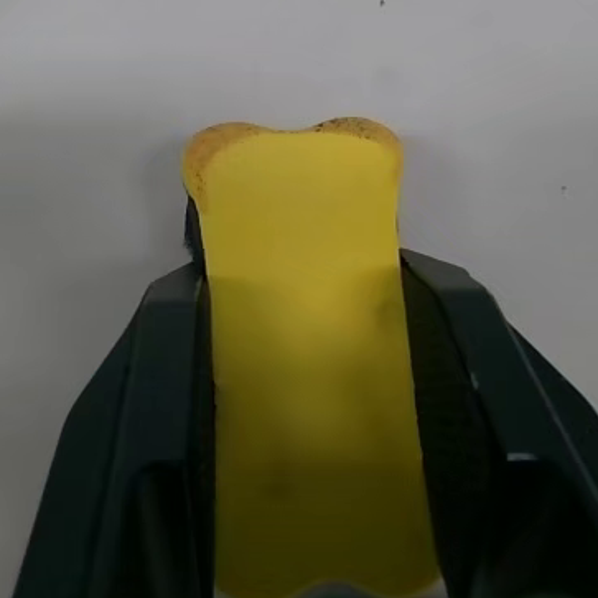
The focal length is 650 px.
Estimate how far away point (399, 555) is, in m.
0.078
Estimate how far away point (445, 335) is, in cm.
7.4
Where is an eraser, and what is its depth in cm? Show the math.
Pixel: (303, 323)
Endpoints: (293, 131), (327, 581)
Span in the image = sqrt((327 - 293)^2 + (581 - 131)^2) = 451 px
Physical span: about 6.1 cm
Distance from the camera = focal length * physical span / span in the image = 650 * 6.1 / 451 = 8.8 cm
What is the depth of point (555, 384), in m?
0.068
